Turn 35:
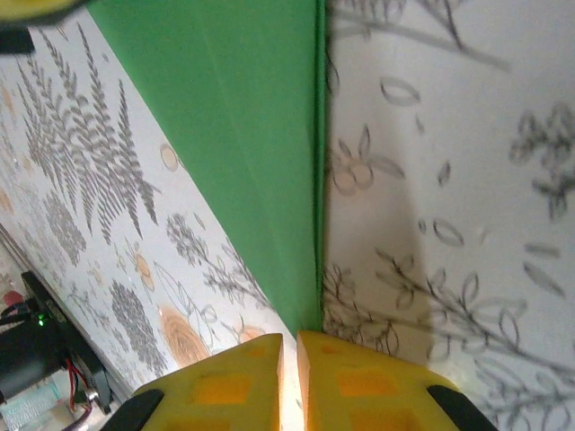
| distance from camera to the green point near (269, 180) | 8.1 cm. |
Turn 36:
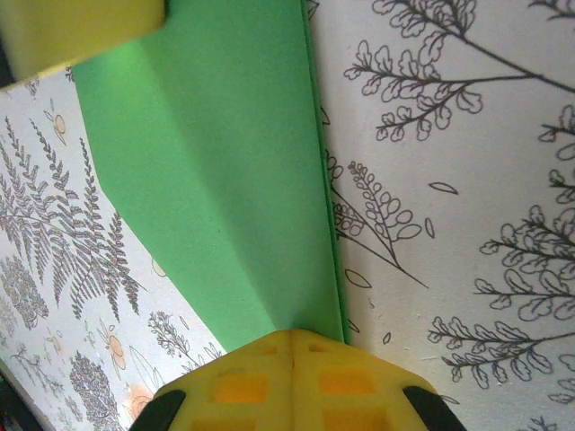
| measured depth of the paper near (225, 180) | 9.2 cm. |
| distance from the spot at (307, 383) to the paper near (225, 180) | 5.3 cm. |
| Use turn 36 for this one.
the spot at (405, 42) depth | 6.0 cm. |
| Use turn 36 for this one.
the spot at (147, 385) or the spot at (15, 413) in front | The spot at (147, 385). |
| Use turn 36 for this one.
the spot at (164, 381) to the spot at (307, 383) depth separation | 7.8 cm. |
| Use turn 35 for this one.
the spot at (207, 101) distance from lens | 8.7 cm. |
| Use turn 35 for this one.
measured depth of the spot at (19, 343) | 33.2 cm. |
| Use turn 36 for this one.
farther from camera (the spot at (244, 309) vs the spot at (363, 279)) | The spot at (244, 309). |
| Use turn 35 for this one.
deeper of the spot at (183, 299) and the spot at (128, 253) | The spot at (128, 253). |
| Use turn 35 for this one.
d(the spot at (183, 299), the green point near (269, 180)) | 7.8 cm. |
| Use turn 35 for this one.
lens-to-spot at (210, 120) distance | 8.8 cm. |
